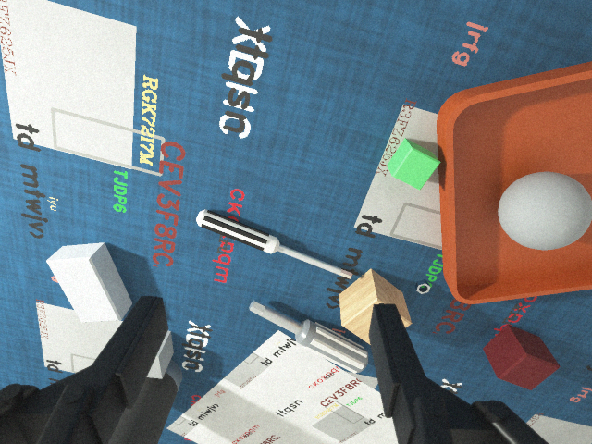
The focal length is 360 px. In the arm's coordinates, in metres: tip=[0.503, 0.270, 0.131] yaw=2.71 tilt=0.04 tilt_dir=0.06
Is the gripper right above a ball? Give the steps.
Ball: at (545, 210)
Where the gripper would land: (293, 168)
Offset right in the picture ≈ 0.145 m
Offset up in the picture ≈ -0.002 m
Picture right, in the arm's axes = (cos(yaw), sin(yaw)) = (cos(2.71), sin(2.71)) = (-0.908, 0.418)
Picture up, in the arm's axes = (-sin(yaw), cos(yaw)) = (-0.418, -0.908)
Move = offset right · picture right + offset up · picture up = 0.145 · (-0.908, 0.418) + (-0.002) · (-0.418, -0.908) = (-0.131, 0.062) m
Goal = tip + move = (0.503, 0.270) + (-0.131, 0.062) = (0.372, 0.332) m
Distance to move = √((-0.131)² + 0.062²) = 0.145 m
Lined up (within 0.02 m)? 0.145 ≥ 0.02, so no
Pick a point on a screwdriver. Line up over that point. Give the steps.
Screwdriver: at (257, 239)
Where the gripper would land: (293, 168)
Offset right in the picture ≈ -0.024 m
Offset up in the picture ≈ -0.051 m
Picture right, in the arm's axes = (cos(yaw), sin(yaw)) = (cos(2.71), sin(2.71)) = (-0.908, 0.418)
Picture up, in the arm's axes = (-sin(yaw), cos(yaw)) = (-0.418, -0.908)
Move = offset right · picture right + offset up · picture up = -0.024 · (-0.908, 0.418) + (-0.051) · (-0.418, -0.908) = (0.043, 0.036) m
Goal = tip + move = (0.503, 0.270) + (0.043, 0.036) = (0.546, 0.306) m
Distance to move = √(0.043² + 0.036²) = 0.056 m
Lined up to begin with (within 0.02 m)? 0.056 ≥ 0.02, so no
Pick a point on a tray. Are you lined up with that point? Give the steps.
Tray: at (498, 161)
Where the gripper would land: (293, 168)
Offset right in the picture ≈ 0.133 m
Offset up in the picture ≈ 0.012 m
Picture right, in the arm's axes = (cos(yaw), sin(yaw)) = (cos(2.71), sin(2.71)) = (-0.908, 0.418)
Picture up, in the arm's axes = (-sin(yaw), cos(yaw)) = (-0.418, -0.908)
Move = offset right · picture right + offset up · picture up = 0.133 · (-0.908, 0.418) + 0.012 · (-0.418, -0.908) = (-0.126, 0.045) m
Goal = tip + move = (0.503, 0.270) + (-0.126, 0.045) = (0.377, 0.315) m
Distance to move = √((-0.126)² + 0.045²) = 0.134 m
Lined up (within 0.02 m)? 0.134 ≥ 0.02, so no
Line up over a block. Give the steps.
Block: at (413, 164)
Where the gripper would land: (293, 168)
Offset right in the picture ≈ 0.074 m
Offset up in the picture ≈ 0.014 m
Picture right, in the arm's axes = (cos(yaw), sin(yaw)) = (cos(2.71), sin(2.71)) = (-0.908, 0.418)
Picture up, in the arm's axes = (-sin(yaw), cos(yaw)) = (-0.418, -0.908)
Move = offset right · picture right + offset up · picture up = 0.074 · (-0.908, 0.418) + 0.014 · (-0.418, -0.908) = (-0.073, 0.018) m
Goal = tip + move = (0.503, 0.270) + (-0.073, 0.018) = (0.430, 0.288) m
Distance to move = √((-0.073)² + 0.018²) = 0.075 m
Lined up to begin with (within 0.02 m)? 0.075 ≥ 0.02, so no
